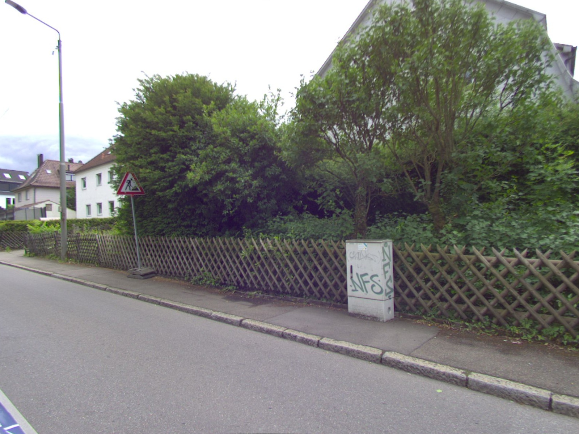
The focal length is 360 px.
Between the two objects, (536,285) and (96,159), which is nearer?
(536,285)

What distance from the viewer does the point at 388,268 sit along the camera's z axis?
515 centimetres

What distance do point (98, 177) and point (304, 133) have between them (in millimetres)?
34434

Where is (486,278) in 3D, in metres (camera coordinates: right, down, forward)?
(2.53, 0.77, 4.82)

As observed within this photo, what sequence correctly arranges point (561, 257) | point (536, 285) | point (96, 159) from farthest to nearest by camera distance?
point (96, 159) → point (536, 285) → point (561, 257)

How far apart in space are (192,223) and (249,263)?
7.64 feet

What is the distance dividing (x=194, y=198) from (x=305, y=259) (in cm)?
364

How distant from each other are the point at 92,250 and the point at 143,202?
11.9ft

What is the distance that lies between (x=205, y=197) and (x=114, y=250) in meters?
4.15

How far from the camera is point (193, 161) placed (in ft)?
26.1

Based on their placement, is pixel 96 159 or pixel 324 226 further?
pixel 96 159

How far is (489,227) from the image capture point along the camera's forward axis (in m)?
5.83

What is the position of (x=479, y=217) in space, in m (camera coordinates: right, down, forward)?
(2.96, 0.01, 5.82)

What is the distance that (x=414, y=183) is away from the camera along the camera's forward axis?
763 centimetres

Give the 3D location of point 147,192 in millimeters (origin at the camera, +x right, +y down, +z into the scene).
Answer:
(-3678, -612, 9161)

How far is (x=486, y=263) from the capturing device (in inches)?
198

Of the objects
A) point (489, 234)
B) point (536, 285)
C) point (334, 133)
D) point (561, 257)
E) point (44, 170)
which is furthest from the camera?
point (44, 170)

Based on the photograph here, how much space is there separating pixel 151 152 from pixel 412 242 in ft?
21.3

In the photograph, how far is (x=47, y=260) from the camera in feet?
46.8

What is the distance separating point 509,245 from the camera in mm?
5119

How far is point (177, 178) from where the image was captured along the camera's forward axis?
8.62 metres

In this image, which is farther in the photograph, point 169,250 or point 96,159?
point 96,159

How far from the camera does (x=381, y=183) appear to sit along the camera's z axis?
23.3 ft
